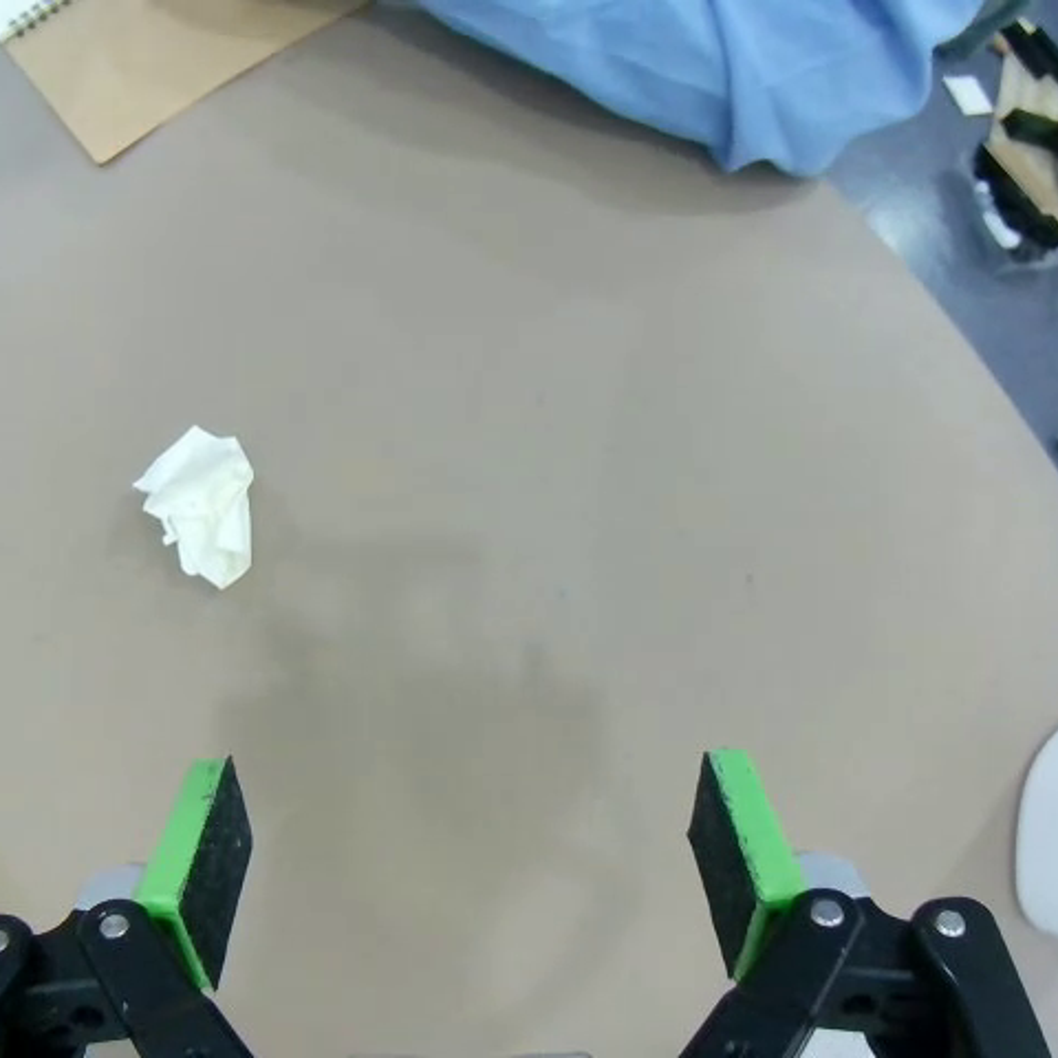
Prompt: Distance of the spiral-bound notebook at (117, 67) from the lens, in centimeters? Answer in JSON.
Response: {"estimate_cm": 35.1}

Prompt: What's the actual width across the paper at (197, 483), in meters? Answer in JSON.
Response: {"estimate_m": 0.046}

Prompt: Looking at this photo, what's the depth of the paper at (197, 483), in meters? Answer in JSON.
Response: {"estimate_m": 0.315}

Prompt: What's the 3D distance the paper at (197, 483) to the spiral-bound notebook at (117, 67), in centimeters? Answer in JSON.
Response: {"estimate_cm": 25.5}

